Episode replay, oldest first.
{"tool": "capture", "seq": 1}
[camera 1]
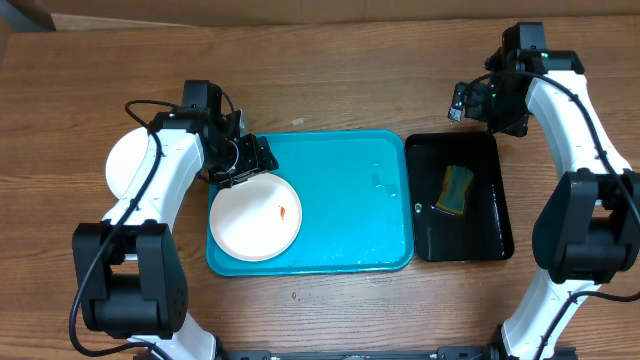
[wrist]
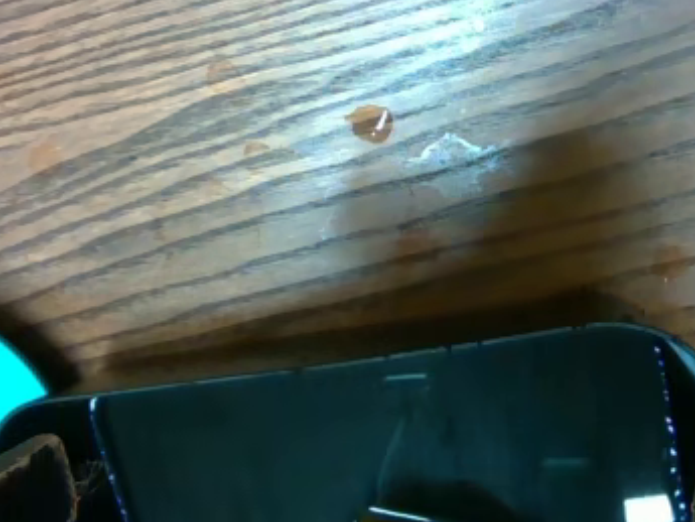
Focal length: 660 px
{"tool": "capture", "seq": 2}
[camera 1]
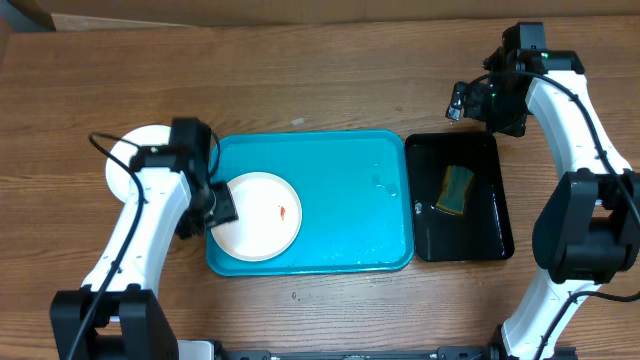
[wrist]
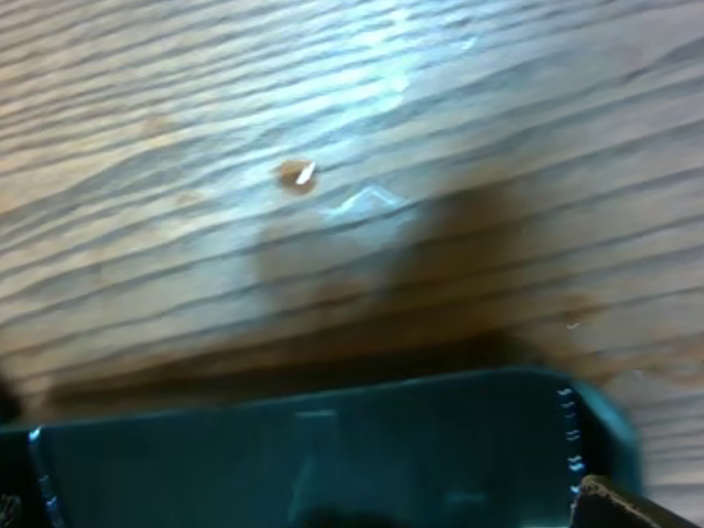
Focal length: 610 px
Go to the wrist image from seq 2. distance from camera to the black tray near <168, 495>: 19.6 centimetres
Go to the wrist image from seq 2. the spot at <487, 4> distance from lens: 16.3 centimetres
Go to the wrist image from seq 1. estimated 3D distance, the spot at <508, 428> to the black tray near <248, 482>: 8.4 centimetres
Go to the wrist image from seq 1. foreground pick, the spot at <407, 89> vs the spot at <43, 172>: The spot at <407, 89>
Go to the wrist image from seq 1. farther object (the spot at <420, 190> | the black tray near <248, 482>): The black tray near <248, 482>
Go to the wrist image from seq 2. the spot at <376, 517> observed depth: 19.0 centimetres
